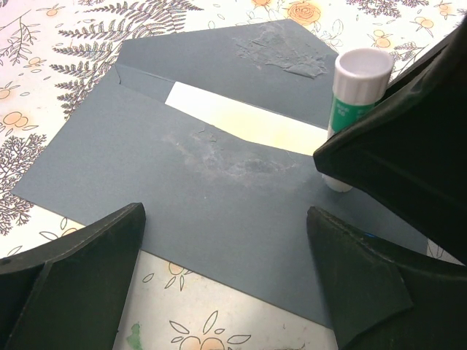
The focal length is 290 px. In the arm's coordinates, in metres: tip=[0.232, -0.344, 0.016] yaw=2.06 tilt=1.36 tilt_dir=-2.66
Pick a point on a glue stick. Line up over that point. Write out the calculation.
Glue stick: at (362, 73)
Spot straight below the gripper: (224, 214)
Error right in the image ≈ 0.047 m
Error up in the image ≈ 0.026 m
Image right, in the arm's axes = (cos(yaw), sin(yaw)) = (cos(2.06), sin(2.06)) = (-0.470, 0.883)
Image up, in the arm's axes = (-sin(yaw), cos(yaw)) = (-0.883, -0.470)
Move = error right × image right + error up × image up = 0.047 × (-0.470, 0.883) + 0.026 × (-0.883, -0.470) = (-0.045, 0.029) m
New position = tip + move = (0.232, -0.344) + (-0.045, 0.029) = (0.187, -0.315) m
Length of the move = √((-0.045)² + 0.029²) = 0.054 m
Lined up already (within 0.02 m)? 0.054 ≥ 0.02, so no
